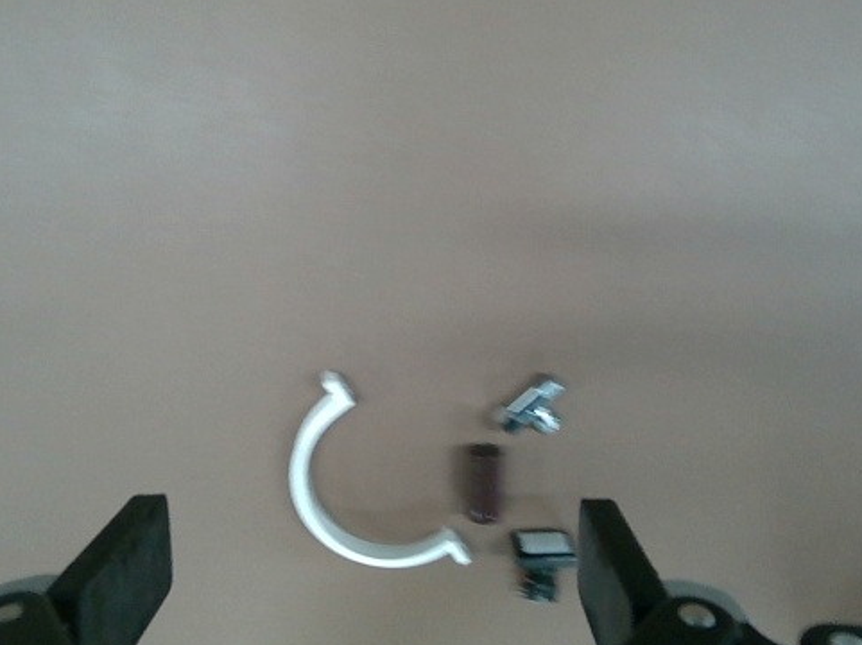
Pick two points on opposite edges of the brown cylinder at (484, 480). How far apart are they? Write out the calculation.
Physical size ~ 6.8 cm
Opposite edges: (484, 443), (484, 524)
Apparent size = 524 - 443 = 81 px
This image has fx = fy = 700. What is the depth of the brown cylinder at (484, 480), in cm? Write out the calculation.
Distance = focal length * physical size / apparent size = 700 * 6.8 / 81 = 58.8 cm
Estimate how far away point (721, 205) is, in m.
0.57
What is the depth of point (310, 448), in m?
0.59
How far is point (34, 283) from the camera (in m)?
0.55
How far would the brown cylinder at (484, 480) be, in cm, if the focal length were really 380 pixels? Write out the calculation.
Distance = focal length * physical size / apparent size = 380 * 6.8 / 81 = 31.9 cm
